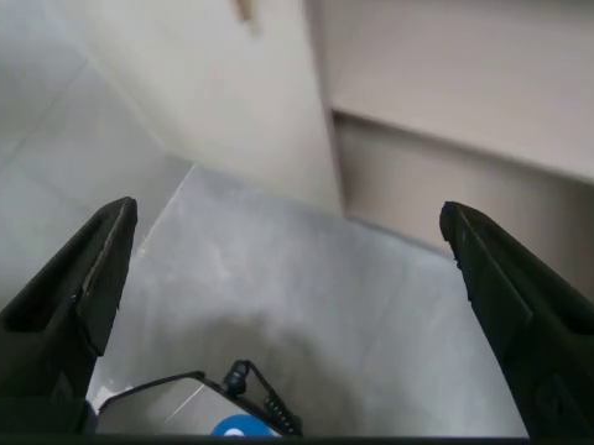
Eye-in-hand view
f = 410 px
Input: Where along the depth axis is the surface at (464, 325), counting from the camera?
A: 72.0 cm
B: 48.9 cm
Output: A
Input: Where along the depth axis is the surface at (556, 109), counting from the camera?
A: 29.4 cm
B: 42.8 cm
Output: B
Input: Where along the depth axis is the surface at (243, 26), counting from the camera?
A: 58.6 cm
B: 34.8 cm
C: 98.6 cm
Output: B
